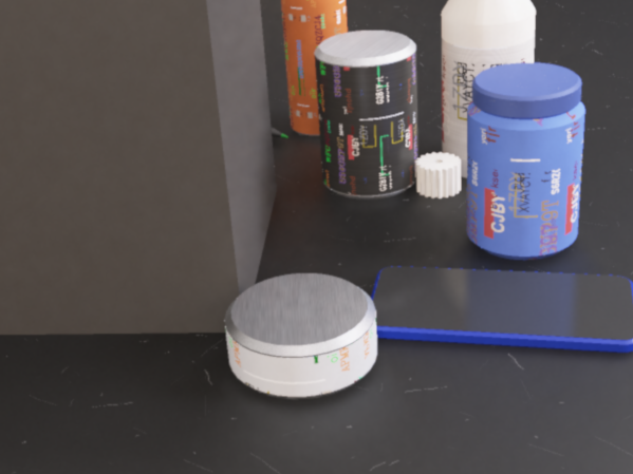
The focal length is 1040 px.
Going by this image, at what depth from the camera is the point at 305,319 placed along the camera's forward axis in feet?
1.88

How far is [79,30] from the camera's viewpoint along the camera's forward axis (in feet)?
1.79

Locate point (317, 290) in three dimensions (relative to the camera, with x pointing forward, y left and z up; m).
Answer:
(0.598, -0.001, -0.031)

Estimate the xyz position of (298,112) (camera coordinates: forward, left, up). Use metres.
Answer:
(0.884, 0.015, 0.106)

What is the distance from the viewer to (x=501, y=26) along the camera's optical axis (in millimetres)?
741

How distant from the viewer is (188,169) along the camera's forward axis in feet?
1.90

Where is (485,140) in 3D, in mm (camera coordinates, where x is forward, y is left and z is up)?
(654, -106, 60)

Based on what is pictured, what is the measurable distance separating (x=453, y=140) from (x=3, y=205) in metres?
0.35

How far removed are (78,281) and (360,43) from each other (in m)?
0.28

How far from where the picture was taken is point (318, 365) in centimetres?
55.2

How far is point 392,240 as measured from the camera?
2.364 feet

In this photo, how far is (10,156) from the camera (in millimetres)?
583

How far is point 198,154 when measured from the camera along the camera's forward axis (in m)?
0.57

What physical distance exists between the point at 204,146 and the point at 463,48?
0.26 metres

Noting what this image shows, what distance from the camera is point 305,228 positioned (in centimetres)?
74.4
